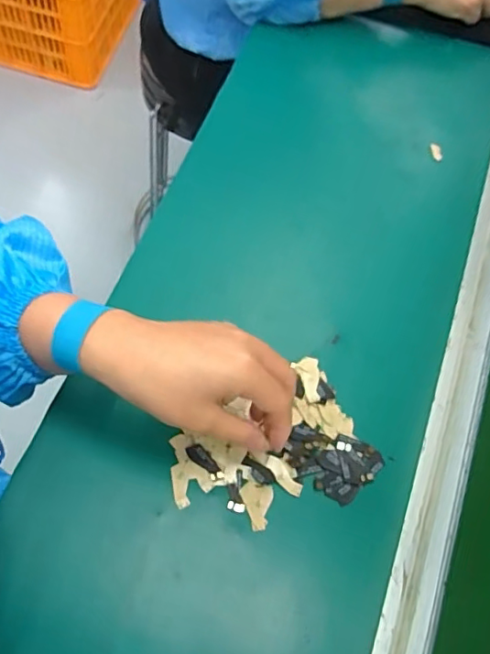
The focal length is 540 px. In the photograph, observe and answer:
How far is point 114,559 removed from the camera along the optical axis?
75.1cm

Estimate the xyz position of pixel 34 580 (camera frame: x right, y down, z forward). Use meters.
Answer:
(-0.303, 0.365, 0.695)

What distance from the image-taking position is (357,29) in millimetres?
743

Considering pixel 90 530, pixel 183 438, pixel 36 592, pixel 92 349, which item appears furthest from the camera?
pixel 90 530

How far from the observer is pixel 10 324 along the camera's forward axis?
344 mm

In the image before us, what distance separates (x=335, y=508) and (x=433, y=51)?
607 millimetres

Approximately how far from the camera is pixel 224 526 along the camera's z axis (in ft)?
2.662

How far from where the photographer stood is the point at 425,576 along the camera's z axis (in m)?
0.394

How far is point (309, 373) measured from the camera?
0.473 meters

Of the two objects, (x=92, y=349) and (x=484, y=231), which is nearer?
(x=92, y=349)

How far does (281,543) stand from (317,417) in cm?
41.9

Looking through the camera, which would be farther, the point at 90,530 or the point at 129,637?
the point at 90,530

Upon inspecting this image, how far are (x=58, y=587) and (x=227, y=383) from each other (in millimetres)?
557

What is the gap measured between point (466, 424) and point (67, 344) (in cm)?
33.5

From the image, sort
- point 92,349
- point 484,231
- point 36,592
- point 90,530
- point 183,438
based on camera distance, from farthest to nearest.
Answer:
point 90,530
point 36,592
point 484,231
point 183,438
point 92,349

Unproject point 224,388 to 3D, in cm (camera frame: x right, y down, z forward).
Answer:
(-1.4, 4.2, 33.5)

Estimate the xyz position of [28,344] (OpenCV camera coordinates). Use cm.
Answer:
(-14.4, 1.5, 35.0)

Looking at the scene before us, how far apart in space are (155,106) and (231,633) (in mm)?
895

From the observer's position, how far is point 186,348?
339 mm

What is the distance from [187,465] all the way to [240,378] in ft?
0.392

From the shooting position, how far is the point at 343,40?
73.7 centimetres

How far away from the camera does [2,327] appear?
342 mm

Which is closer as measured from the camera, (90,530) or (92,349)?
(92,349)
